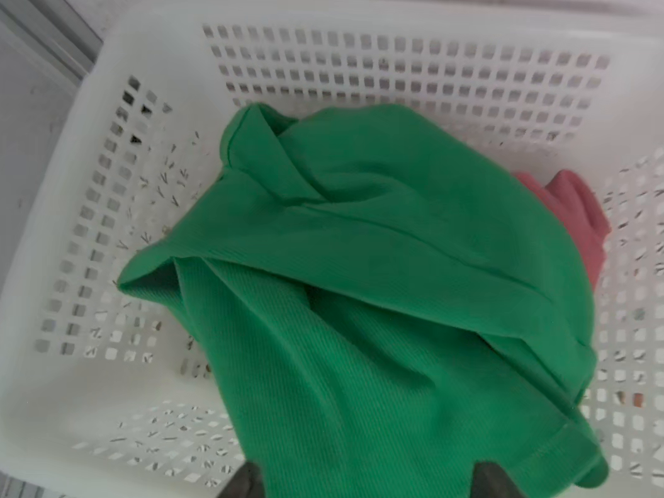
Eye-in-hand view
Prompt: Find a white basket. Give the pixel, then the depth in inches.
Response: x=22, y=369, 8.7 inches

